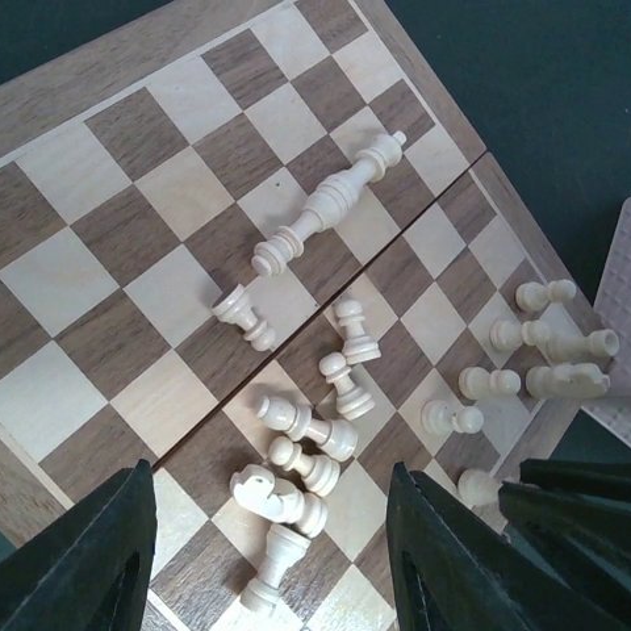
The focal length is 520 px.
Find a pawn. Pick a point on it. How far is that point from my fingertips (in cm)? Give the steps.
Where the fingertips would meet: at (273, 496), depth ≈ 9.6 cm
Pawn: at (318, 472), depth ≈ 20.0 cm
Ahead = object depth - fingertip depth = 20.0 - 9.6 = 10.4 cm
Right of the fingertips ≈ 1.8 cm
Down from the fingertips ≈ 2.7 cm
Total distance = √(ahead² + right² + down²) = √(10.4² + 1.8² + 2.7²) = 10.9 cm
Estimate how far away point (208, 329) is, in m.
0.205
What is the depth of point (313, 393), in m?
0.219
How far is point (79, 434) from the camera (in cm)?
18.0
